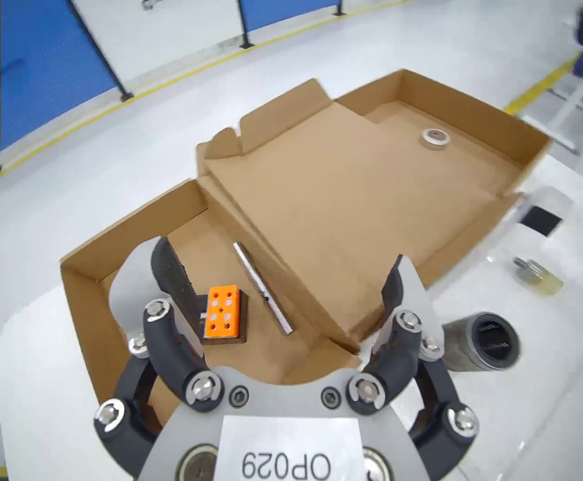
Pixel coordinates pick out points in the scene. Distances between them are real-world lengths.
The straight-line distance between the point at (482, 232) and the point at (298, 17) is 3.93 meters.
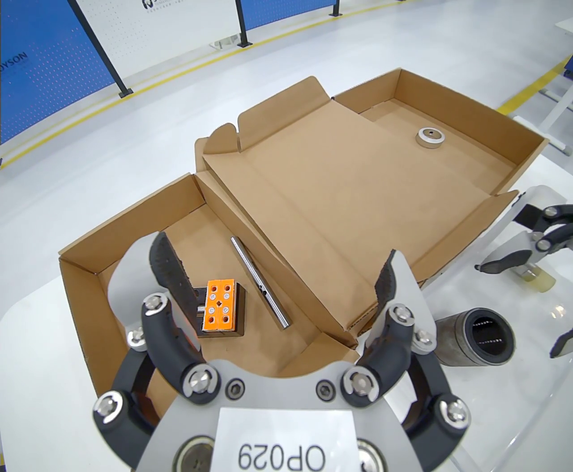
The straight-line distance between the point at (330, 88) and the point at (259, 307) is 2.22 meters.
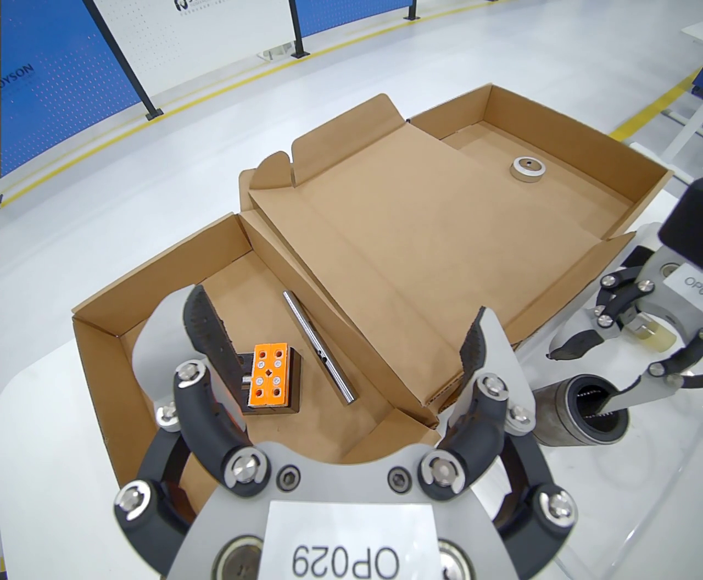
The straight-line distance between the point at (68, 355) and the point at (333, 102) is 2.32 meters.
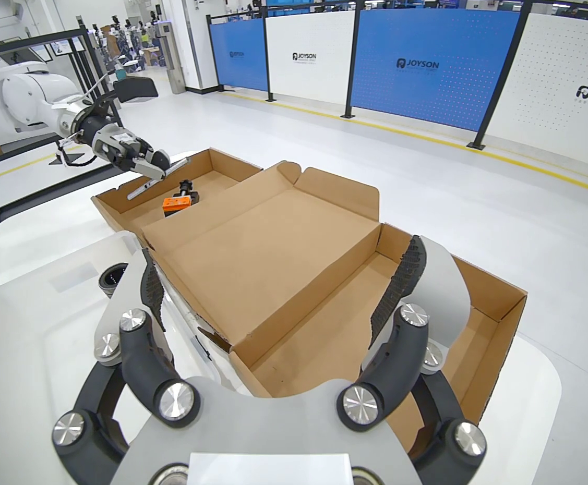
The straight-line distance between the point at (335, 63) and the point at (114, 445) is 3.70 meters.
